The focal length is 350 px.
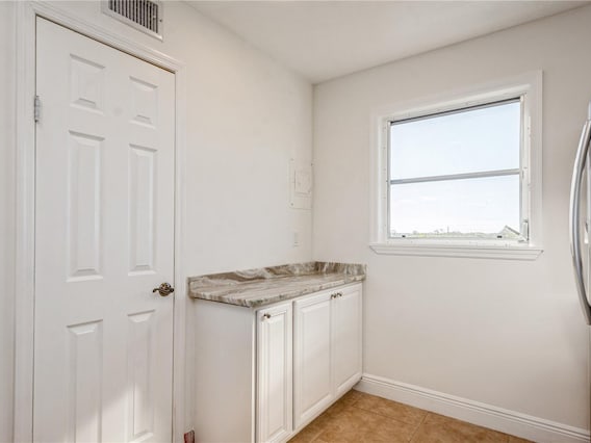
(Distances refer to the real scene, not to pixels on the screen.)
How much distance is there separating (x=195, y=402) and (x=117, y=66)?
1.84 metres

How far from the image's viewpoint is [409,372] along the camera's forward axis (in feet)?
8.58

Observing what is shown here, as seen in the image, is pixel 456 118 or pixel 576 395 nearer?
pixel 576 395

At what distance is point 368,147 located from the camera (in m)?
2.82

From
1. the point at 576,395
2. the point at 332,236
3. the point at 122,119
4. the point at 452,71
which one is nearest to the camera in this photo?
the point at 122,119

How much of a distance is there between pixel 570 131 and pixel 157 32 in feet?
7.95

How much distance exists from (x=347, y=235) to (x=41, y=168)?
2.15 metres

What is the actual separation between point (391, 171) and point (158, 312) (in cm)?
202

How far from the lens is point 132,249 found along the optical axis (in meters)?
1.73

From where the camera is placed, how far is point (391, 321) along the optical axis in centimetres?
270

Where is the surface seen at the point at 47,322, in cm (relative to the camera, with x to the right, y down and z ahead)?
(-103, 42, 141)

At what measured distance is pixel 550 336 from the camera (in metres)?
2.15

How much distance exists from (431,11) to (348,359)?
7.78ft

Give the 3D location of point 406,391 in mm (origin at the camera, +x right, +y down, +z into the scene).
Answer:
(824, 1269, 2610)

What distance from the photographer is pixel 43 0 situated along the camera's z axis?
4.55ft

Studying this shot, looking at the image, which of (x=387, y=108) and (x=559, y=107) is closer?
(x=559, y=107)

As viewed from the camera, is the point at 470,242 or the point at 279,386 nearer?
the point at 279,386

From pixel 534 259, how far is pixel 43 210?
2.66 meters

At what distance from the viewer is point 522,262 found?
7.34 feet

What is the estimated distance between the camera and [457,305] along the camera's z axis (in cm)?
245

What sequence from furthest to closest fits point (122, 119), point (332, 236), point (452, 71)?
point (332, 236) > point (452, 71) > point (122, 119)

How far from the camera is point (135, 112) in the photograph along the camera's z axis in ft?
5.73

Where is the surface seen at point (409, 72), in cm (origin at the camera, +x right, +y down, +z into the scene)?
(86, -113, 266)
